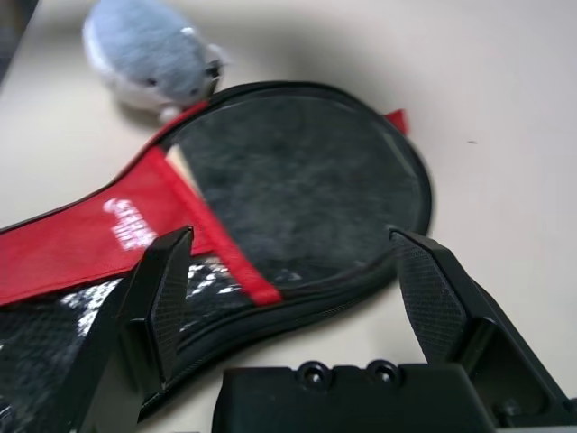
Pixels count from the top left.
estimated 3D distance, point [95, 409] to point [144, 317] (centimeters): 2.1
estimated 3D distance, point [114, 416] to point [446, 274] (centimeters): 8.6
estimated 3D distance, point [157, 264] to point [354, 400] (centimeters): 6.3
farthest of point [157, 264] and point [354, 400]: point [157, 264]
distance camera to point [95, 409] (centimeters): 6.2
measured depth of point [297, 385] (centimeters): 6.1
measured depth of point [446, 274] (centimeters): 9.6
